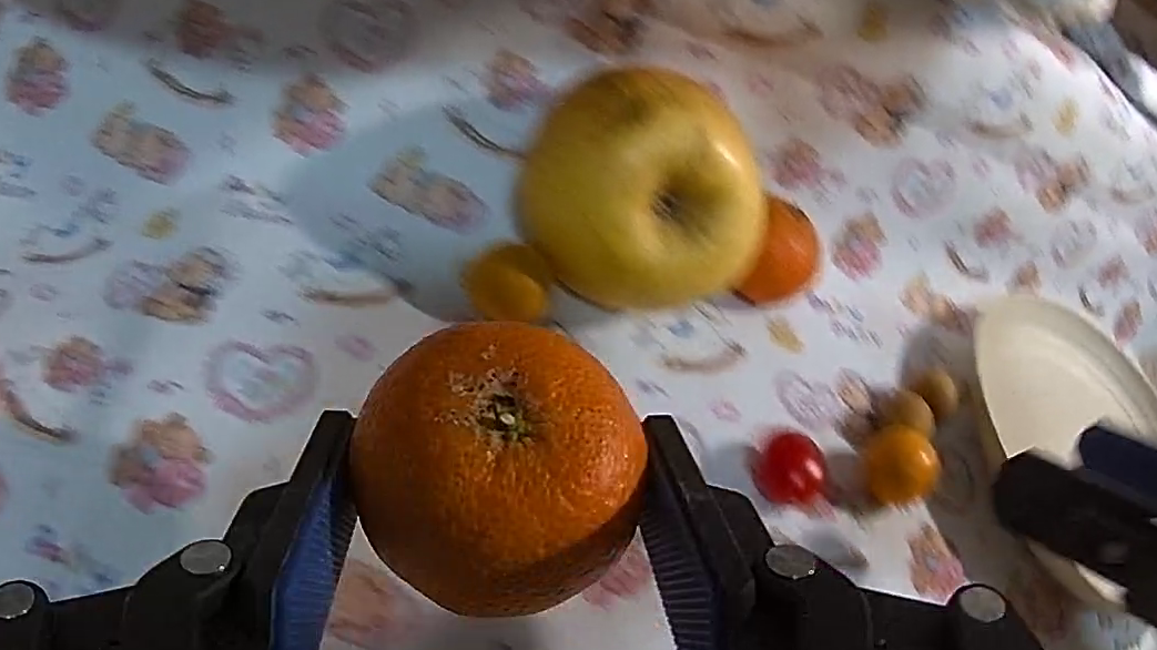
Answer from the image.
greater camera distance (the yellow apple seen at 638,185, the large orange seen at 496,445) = yellow apple
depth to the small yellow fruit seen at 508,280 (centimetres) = 23.1
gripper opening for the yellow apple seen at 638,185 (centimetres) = 8.4
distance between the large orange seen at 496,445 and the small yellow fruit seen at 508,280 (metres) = 0.138
